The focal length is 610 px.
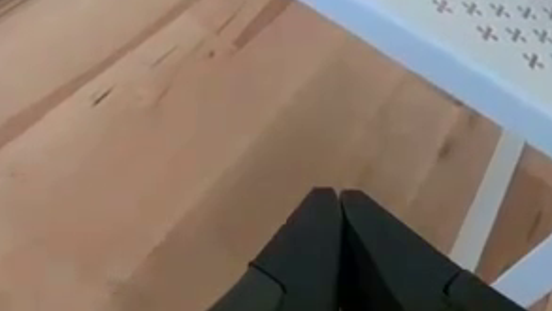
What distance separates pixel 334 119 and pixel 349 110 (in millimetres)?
15

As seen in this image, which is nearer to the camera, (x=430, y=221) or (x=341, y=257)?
(x=341, y=257)

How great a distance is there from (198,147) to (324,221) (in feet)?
0.765

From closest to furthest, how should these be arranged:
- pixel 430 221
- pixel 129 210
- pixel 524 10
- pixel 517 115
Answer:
pixel 517 115 → pixel 524 10 → pixel 129 210 → pixel 430 221

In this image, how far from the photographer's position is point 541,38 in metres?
0.188

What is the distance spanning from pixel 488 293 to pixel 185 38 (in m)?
0.316

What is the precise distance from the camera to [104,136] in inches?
12.09

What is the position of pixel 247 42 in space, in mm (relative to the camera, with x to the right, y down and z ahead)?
(-17, -70, 375)

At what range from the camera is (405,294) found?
2.72 inches

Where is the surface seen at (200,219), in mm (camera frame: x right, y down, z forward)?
(-36, 30, 295)

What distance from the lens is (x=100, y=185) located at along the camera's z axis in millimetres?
290

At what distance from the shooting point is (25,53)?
323 mm

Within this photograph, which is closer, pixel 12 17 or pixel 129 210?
pixel 129 210

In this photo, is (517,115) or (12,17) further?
(12,17)

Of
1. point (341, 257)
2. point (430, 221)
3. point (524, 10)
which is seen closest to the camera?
point (341, 257)

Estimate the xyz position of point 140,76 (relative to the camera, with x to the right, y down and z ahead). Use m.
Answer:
(-0.074, -0.044, 0.336)

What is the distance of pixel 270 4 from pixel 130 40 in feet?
0.335

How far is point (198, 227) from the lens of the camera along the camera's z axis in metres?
0.292

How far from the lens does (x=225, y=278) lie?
0.281 m

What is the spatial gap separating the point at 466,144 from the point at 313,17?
13.0 cm

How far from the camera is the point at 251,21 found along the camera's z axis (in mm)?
389

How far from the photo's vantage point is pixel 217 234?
0.293m

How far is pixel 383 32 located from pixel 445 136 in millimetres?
212
